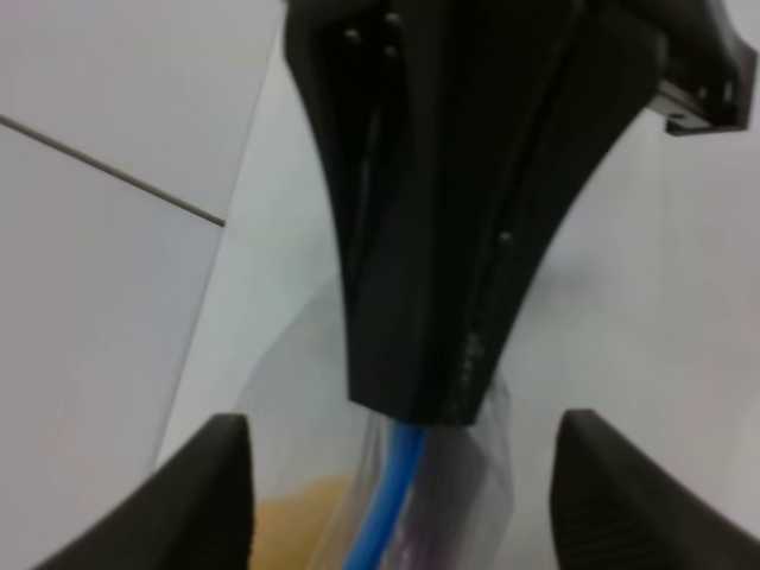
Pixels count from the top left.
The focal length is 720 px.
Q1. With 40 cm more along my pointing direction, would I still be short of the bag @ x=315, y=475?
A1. no

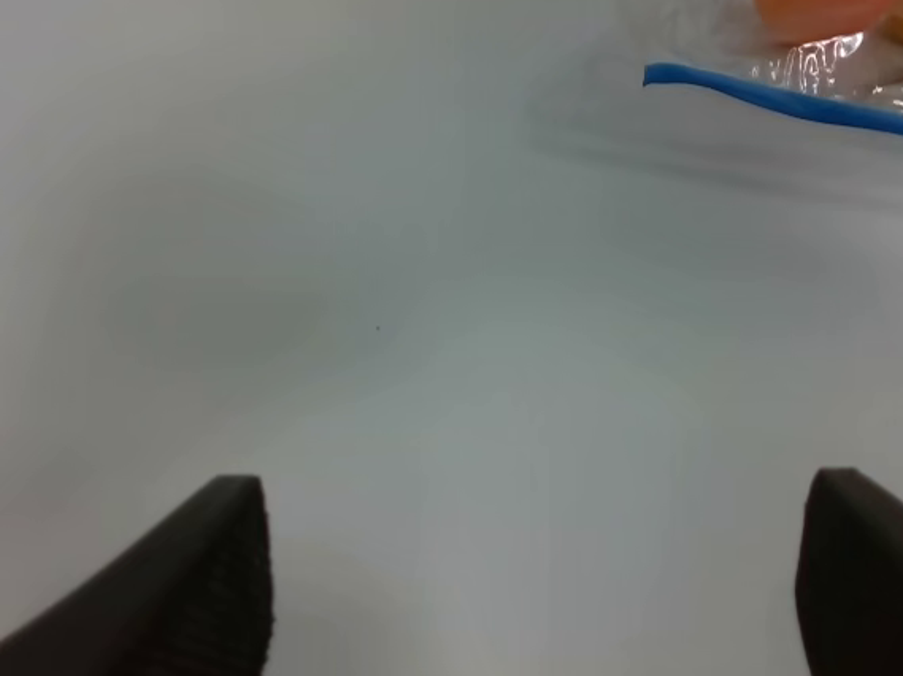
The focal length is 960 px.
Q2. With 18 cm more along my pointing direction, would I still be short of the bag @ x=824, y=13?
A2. yes

